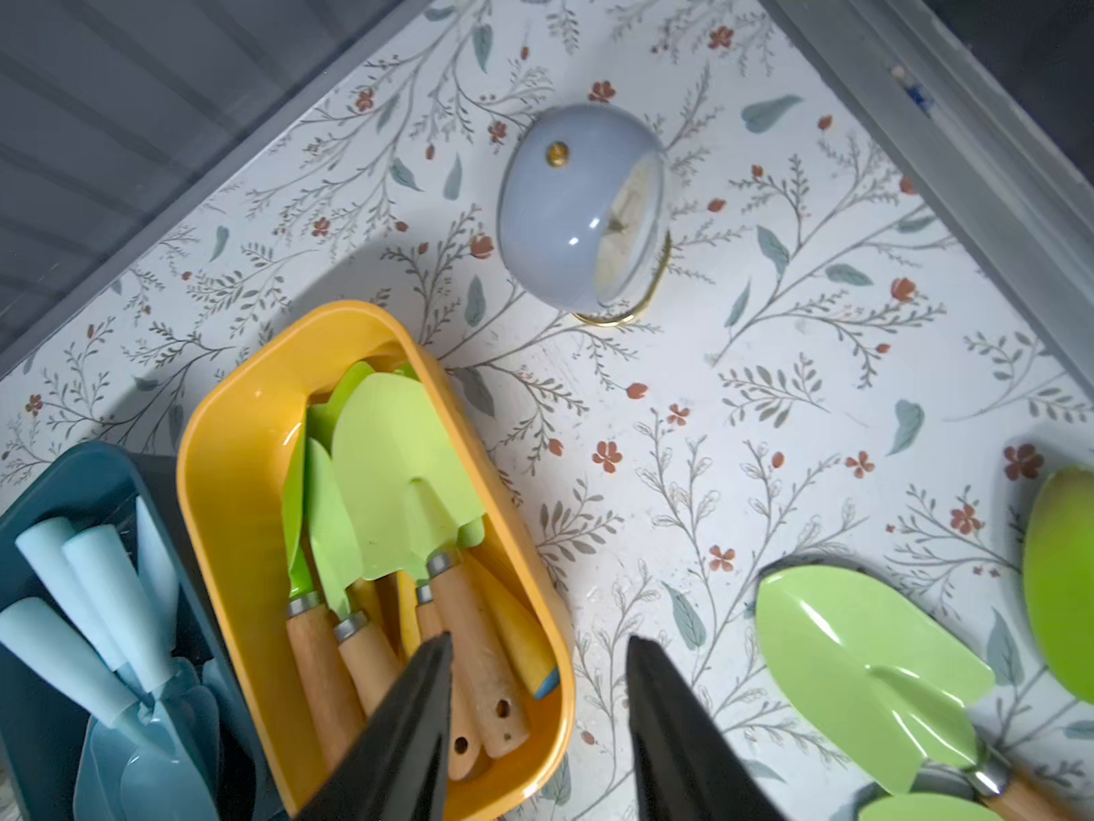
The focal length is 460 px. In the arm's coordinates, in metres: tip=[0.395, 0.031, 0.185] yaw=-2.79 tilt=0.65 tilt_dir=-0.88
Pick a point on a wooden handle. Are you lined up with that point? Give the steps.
Wooden handle: pixel (478, 654)
Going straight down, the gripper lands at: (621, 544)
Gap right in the picture ≈ -0.062 m
Gap up in the picture ≈ -0.042 m
Picture right, in the arm's axes = (cos(yaw), sin(yaw)) = (cos(-2.79), sin(-2.79)) = (-0.939, -0.344)
Picture up, in the arm's axes = (-sin(yaw), cos(yaw)) = (0.344, -0.939)
Move = gap right · picture right + gap up · picture up = -0.062 · (-0.939, -0.344) + (-0.042) · (0.344, -0.939) = (0.044, 0.061) m
Goal = tip + move = (0.395, 0.031) + (0.044, 0.061) = (0.439, 0.092) m
Length of the move = √(0.044² + 0.061²) = 0.075 m
Lined up (within 0.02 m)? 0.075 ≥ 0.02, so no
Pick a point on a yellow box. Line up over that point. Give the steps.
Yellow box: pixel (237, 442)
Going straight down, the gripper lands at: (621, 544)
Gap right in the picture ≈ -0.226 m
Gap up in the picture ≈ 0.053 m
Picture right, in the arm's axes = (cos(yaw), sin(yaw)) = (cos(-2.79), sin(-2.79)) = (-0.939, -0.344)
Picture up, in the arm's axes = (-sin(yaw), cos(yaw)) = (0.344, -0.939)
Move = gap right · picture right + gap up · picture up = -0.226 · (-0.939, -0.344) + 0.053 · (0.344, -0.939) = (0.230, 0.028) m
Goal = tip + move = (0.395, 0.031) + (0.230, 0.028) = (0.625, 0.059) m
Length of the move = √(0.230² + 0.028²) = 0.232 m
Lined up to begin with (within 0.02 m)? 0.232 ≥ 0.02, so no
